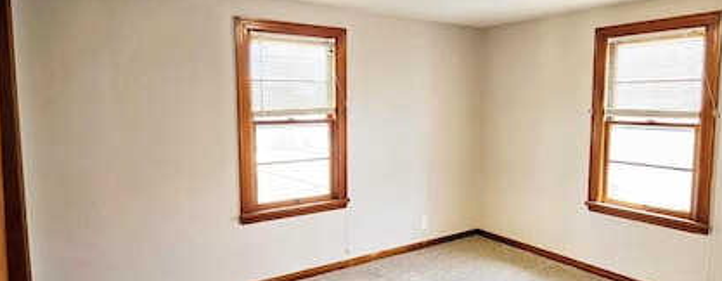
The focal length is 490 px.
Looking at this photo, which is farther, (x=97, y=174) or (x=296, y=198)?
(x=296, y=198)

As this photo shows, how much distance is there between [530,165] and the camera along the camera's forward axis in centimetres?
429

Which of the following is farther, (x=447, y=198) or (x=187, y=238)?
(x=447, y=198)

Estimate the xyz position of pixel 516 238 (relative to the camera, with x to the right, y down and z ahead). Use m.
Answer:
(1.49, 0.93, 4.51)

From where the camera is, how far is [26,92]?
2.95m

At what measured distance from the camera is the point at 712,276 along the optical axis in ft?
9.78

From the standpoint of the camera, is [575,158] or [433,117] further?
[433,117]

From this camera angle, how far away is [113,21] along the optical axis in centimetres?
314

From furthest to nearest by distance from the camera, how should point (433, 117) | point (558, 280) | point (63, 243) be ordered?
point (433, 117)
point (558, 280)
point (63, 243)

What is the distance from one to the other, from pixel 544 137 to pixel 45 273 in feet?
11.9

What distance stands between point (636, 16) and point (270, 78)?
271cm

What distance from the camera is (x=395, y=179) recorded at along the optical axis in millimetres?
4394

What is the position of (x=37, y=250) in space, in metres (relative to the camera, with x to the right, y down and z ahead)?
(-1.80, 0.62, 3.04)

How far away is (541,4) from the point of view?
353 centimetres

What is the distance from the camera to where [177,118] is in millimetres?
3376

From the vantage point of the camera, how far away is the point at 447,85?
4.60 meters

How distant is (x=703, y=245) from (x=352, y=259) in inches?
104

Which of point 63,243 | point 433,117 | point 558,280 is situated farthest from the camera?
point 433,117

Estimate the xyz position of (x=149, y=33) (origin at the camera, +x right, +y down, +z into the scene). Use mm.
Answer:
(-1289, -662, 3241)

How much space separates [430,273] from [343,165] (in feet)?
3.69

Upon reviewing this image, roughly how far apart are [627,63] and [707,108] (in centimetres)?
68

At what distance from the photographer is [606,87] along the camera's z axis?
141 inches

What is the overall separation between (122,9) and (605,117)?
3.41 metres
